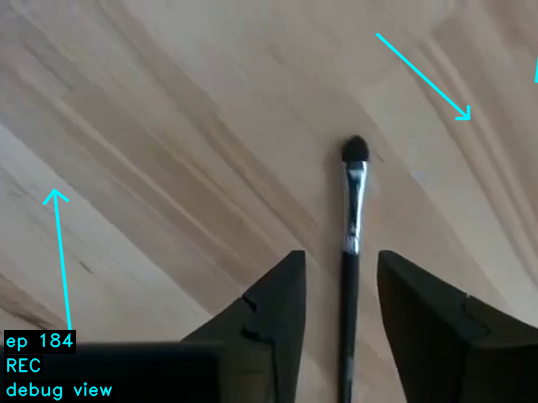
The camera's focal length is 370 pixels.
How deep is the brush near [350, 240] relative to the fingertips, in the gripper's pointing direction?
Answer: 17 millimetres.
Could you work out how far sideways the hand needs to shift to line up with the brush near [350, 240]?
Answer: 3 millimetres right.
